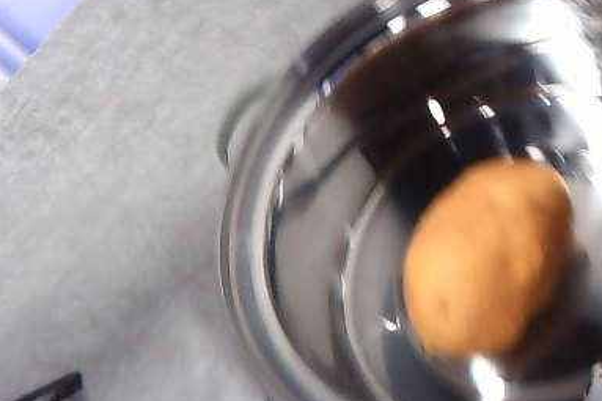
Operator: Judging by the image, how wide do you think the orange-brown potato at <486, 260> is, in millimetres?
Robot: approximately 71 mm
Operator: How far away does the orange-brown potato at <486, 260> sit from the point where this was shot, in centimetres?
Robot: approximately 29 cm
